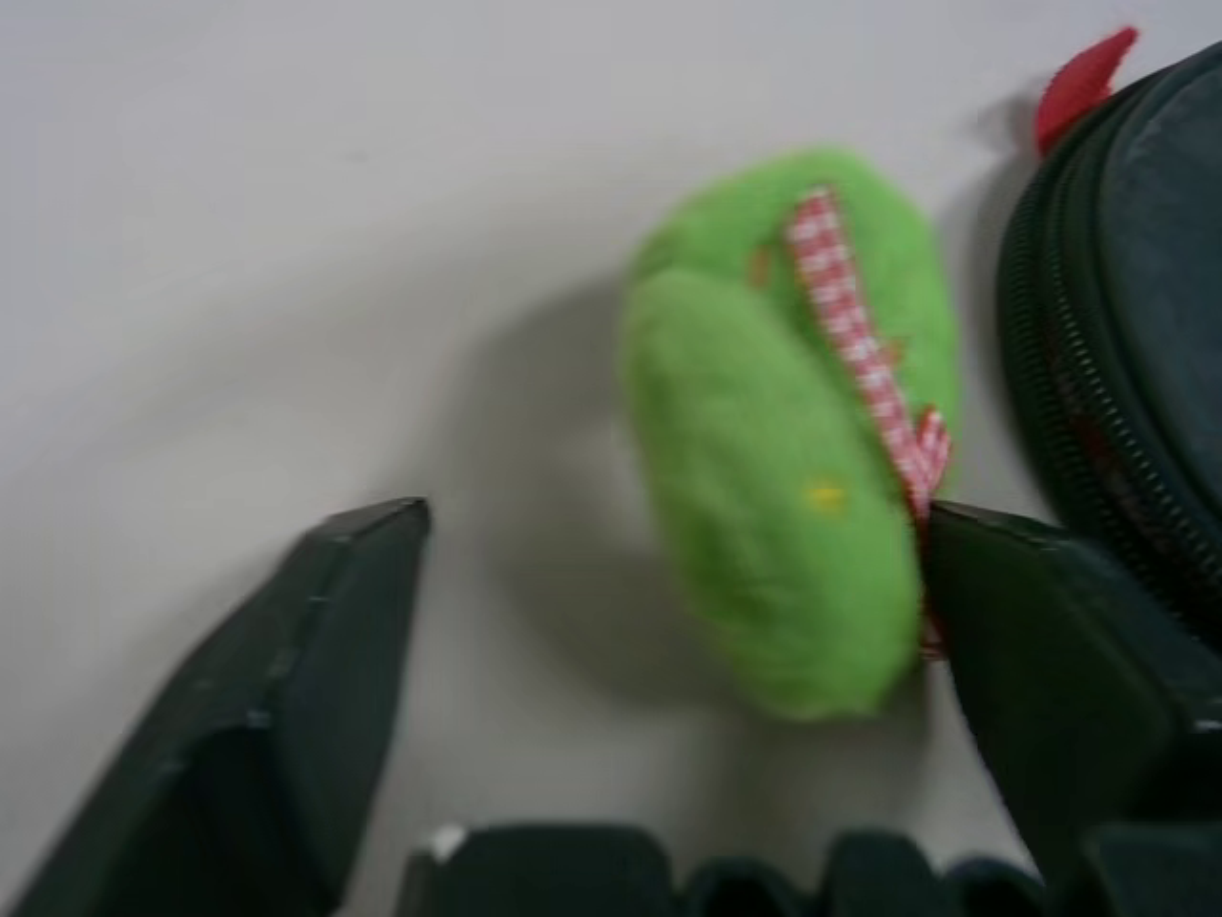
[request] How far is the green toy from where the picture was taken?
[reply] 77 millimeters
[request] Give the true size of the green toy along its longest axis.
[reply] 72 millimeters
